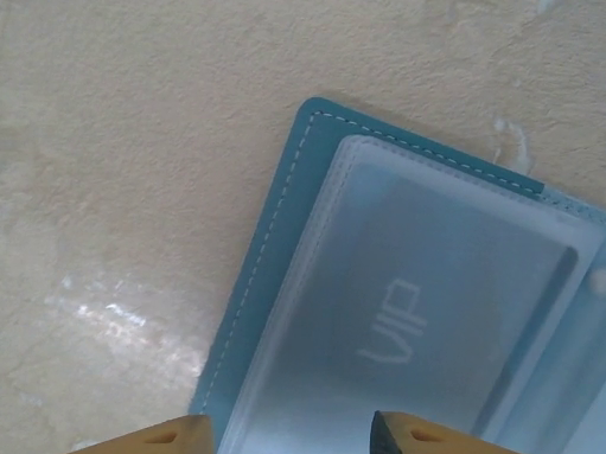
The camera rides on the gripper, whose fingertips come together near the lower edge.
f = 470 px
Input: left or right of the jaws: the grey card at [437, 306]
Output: right
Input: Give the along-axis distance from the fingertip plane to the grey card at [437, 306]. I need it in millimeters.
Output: 25
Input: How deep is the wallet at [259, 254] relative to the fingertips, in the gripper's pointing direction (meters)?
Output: 0.036
